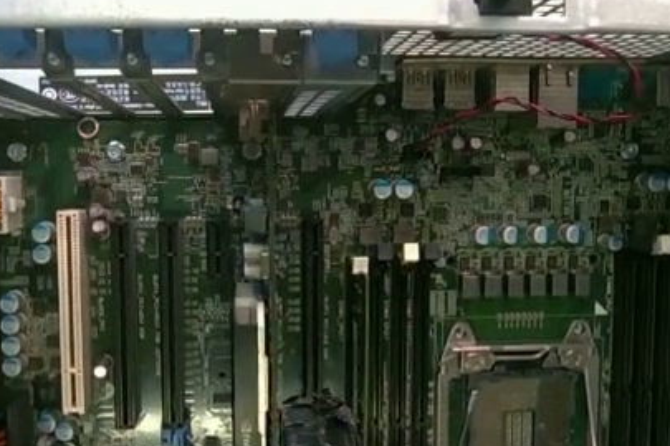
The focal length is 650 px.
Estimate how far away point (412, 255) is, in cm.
27.1
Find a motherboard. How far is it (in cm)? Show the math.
Location: (389, 265)
Edge pixels: (2, 297), (614, 286)
Size in the image = √((614 − 2)² + (297 − 286)²) = 612 px
Actual size ≈ 27.2 cm
Depth = focal length × actual size ÷ size in the image = 650 × 27.2 ÷ 612 = 28.9 cm
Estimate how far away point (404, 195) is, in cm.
28.0
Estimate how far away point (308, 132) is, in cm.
28.5
